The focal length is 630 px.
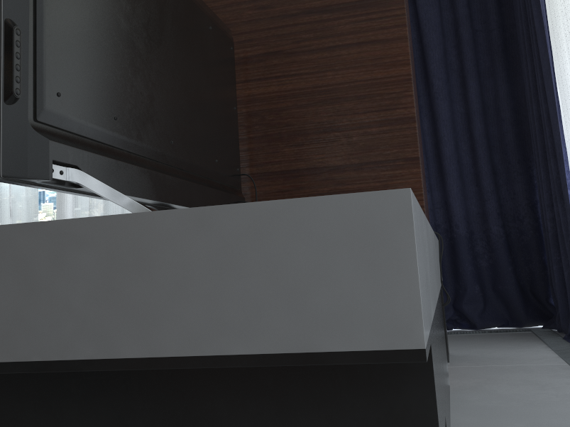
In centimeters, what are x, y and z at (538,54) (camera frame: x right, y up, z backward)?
(130, 82, -315)

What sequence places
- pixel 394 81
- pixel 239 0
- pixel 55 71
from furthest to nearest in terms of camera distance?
pixel 239 0, pixel 394 81, pixel 55 71

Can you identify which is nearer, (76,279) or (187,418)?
(76,279)

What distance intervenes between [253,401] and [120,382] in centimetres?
22

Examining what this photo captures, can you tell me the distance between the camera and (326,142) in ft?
7.35

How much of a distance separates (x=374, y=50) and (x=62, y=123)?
1.36m

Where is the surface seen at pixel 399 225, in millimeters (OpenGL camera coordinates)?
(137, -14, -747)

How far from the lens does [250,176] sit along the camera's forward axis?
6.86 feet

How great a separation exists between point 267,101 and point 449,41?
6.57ft

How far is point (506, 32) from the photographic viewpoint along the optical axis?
374 cm

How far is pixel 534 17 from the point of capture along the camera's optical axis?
310 cm

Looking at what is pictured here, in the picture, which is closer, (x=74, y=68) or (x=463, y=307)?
(x=74, y=68)

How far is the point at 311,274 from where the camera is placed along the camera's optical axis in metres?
0.77

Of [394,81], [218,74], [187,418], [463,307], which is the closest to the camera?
[187,418]

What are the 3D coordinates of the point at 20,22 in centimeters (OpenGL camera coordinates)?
(-45, 33, -106)

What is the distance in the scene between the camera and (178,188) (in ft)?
5.22

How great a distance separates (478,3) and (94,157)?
3.26 metres

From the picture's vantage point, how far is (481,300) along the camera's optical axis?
3.63m

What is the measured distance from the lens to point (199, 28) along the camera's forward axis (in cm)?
185

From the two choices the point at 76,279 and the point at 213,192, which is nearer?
the point at 76,279

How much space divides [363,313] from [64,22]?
0.81 m

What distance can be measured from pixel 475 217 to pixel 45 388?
10.2 feet

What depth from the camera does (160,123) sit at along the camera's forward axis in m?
1.54
